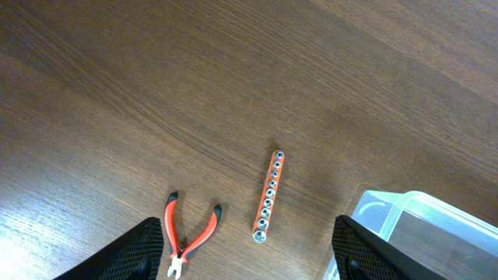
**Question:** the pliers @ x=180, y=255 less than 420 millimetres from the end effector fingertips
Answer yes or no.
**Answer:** Yes

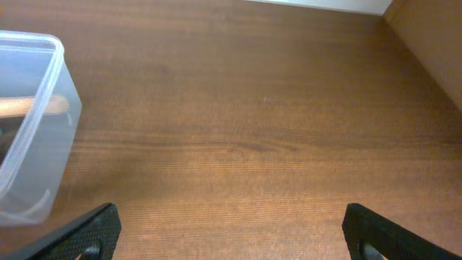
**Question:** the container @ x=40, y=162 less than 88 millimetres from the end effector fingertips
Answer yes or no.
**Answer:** No

